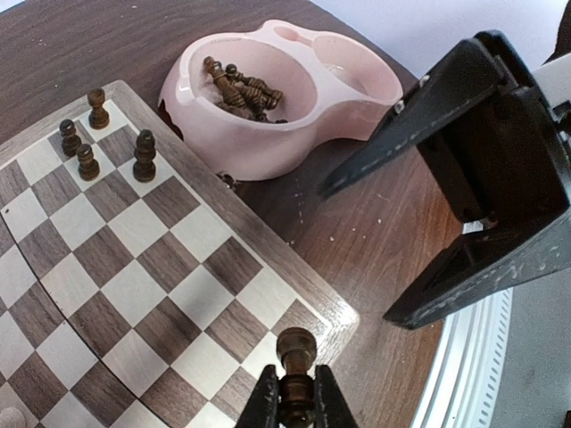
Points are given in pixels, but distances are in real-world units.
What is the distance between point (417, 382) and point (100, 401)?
255mm

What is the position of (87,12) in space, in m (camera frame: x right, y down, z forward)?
(-0.271, -0.276, 0.263)

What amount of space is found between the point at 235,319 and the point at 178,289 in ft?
0.13

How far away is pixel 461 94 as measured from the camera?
0.269 ft

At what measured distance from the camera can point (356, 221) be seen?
0.931 feet

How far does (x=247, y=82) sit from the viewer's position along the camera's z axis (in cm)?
28.9

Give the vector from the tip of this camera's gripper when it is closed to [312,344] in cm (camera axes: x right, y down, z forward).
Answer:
(0.6, -0.5, 1.8)

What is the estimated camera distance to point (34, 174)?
155 mm

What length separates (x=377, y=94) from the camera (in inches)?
14.33

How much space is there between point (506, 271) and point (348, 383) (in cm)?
17.4

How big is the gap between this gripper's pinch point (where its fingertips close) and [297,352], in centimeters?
1.3

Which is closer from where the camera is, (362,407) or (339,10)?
(362,407)

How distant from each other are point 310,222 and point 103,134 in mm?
187

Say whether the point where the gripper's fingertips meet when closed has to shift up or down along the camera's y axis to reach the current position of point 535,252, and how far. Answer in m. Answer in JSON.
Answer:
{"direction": "up", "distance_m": 0.043}

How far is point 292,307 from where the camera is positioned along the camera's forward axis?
0.645ft

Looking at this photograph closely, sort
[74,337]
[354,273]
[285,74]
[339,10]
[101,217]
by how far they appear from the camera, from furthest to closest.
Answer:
1. [339,10]
2. [285,74]
3. [354,273]
4. [101,217]
5. [74,337]

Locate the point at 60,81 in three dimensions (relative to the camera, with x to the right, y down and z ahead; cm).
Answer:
(-23.3, -14.1, 21.4)

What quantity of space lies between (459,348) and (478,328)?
0.05 m

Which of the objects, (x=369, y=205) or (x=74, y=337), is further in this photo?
(x=369, y=205)

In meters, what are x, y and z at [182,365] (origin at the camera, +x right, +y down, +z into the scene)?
(-0.065, 0.083, 0.153)

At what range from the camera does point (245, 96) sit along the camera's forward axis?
280 millimetres

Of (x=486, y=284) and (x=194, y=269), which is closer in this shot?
(x=486, y=284)

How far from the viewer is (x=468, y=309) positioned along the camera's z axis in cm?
29.9

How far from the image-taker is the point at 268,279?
199 mm

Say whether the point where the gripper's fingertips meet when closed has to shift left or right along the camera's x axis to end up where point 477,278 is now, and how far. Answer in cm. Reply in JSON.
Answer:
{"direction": "right", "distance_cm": 5.7}

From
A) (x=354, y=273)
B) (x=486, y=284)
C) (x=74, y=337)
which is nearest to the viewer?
(x=486, y=284)

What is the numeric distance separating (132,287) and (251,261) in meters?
0.08
